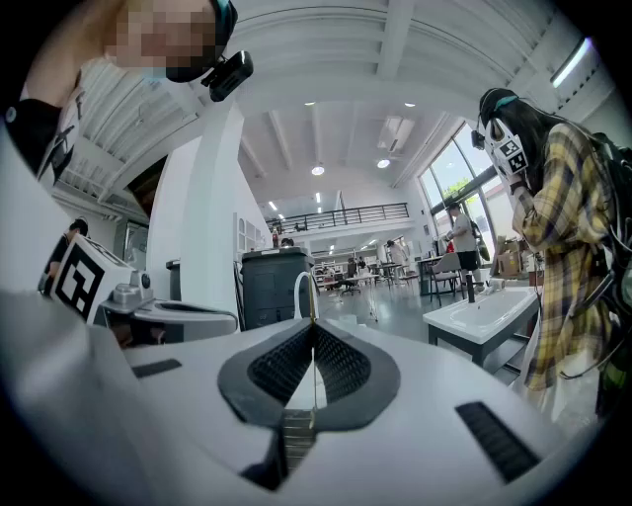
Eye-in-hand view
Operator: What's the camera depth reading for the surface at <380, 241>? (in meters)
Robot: 6.26 meters
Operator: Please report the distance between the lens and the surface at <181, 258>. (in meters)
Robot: 0.65 meters
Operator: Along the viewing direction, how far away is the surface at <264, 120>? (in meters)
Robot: 3.61 meters
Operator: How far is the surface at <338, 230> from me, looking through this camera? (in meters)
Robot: 5.99 meters
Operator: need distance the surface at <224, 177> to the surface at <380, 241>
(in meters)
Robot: 6.44 meters
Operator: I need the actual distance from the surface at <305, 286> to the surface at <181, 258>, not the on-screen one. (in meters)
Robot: 0.81 meters
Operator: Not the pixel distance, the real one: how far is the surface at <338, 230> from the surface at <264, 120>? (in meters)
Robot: 4.73 meters
